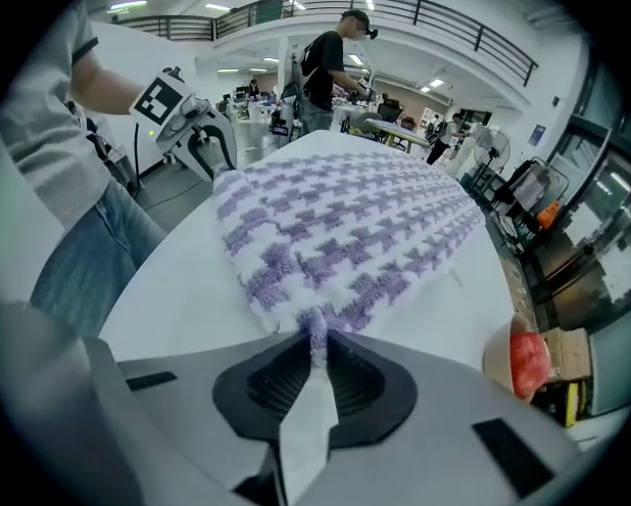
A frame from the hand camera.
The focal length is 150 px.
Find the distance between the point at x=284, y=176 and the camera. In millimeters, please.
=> 248 mm, roughly.
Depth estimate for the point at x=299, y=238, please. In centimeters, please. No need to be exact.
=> Its depth is about 16 cm.
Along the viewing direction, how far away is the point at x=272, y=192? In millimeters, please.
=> Maybe 211 mm.
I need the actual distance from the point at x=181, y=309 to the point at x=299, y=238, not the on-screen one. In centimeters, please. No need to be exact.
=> About 15 cm.
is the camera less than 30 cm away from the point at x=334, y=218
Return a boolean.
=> true
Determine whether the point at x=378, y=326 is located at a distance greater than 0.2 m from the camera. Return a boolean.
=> false
